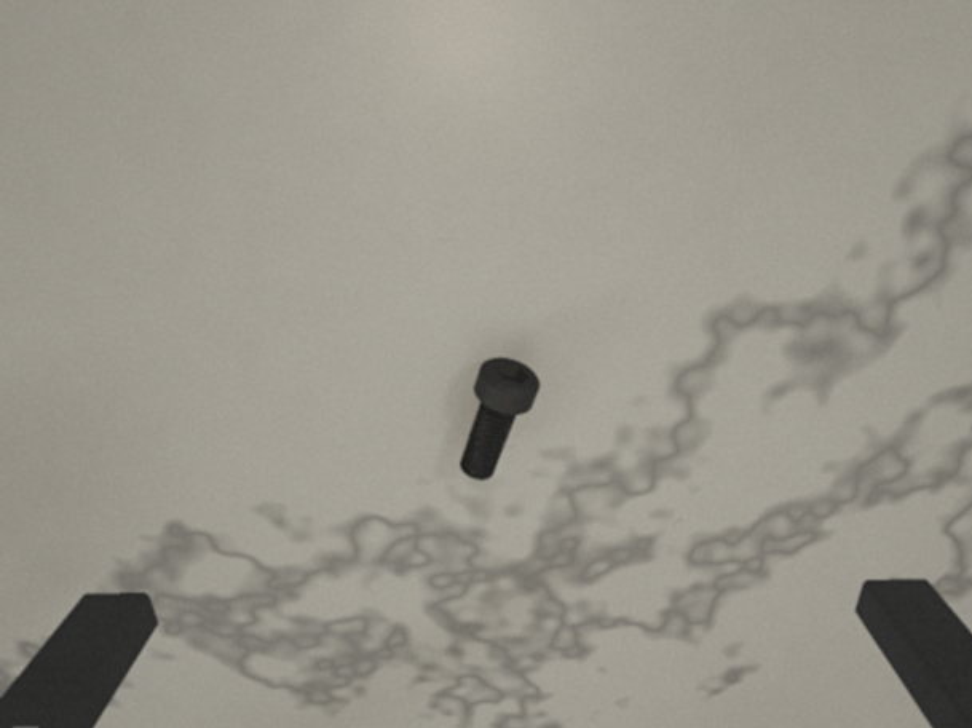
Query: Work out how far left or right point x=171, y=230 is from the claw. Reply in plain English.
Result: 5.8 cm to the left to line up with point x=171, y=230.
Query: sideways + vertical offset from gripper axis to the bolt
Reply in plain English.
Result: You'd go 0.2 cm to the left and 1.4 cm up.
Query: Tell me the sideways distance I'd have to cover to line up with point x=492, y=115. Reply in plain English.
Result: Best guess: 0.2 cm to the left.
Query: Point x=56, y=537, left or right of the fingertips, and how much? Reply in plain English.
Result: 10.4 cm to the left or so.
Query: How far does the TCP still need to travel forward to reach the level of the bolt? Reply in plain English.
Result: About 3.6 cm.
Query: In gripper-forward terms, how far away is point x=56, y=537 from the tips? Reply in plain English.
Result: 4.6 cm.
